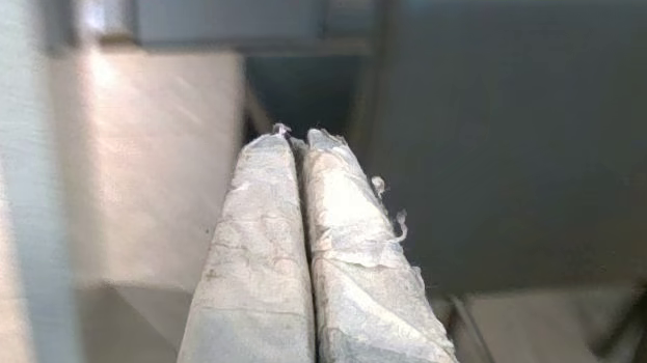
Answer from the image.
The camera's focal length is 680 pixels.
Input: Which is closer to the camera if you compare the spot at pixel (565, 133) and the spot at pixel (138, 203)?
Output: The spot at pixel (565, 133)
Input: Camera distance of the spot at pixel (607, 333)? A rough figure will do. Write numbers in words.
Output: One hundred twenty-eight centimetres
Input: what is distance of the spot at pixel (32, 266) to the camera
A rough figure will do. Write numbers in words.
Output: Forty-eight centimetres
Input: Straight-line distance, the spot at pixel (412, 68) to the spot at pixel (134, 145)? A rough figure will do. Write numbers in words.
Output: One hundred forty-one centimetres
Input: Depth ordering question: the spot at pixel (581, 95) in front of the spot at pixel (134, 145) relative to the camera?
Output: Yep
Input: From where this photo was taken, how far away is the spot at pixel (412, 68)? A rough figure will do. Write numbers in words.
Output: Forty-three centimetres
Input: Can you measure the spot at pixel (565, 133) to the spot at pixel (607, 333)? A rough figure will do. Write numbers in words.
Output: Ninety-one centimetres
